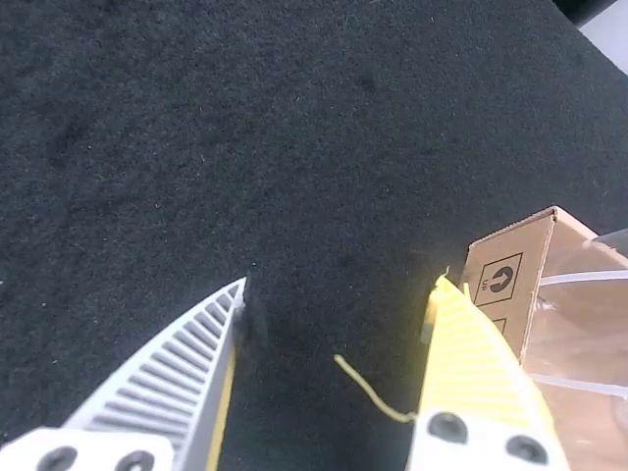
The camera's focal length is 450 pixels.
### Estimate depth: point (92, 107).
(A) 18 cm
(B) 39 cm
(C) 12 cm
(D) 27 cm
A

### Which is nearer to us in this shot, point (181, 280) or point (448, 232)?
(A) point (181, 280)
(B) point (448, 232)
A

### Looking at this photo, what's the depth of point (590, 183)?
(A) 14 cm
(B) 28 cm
B

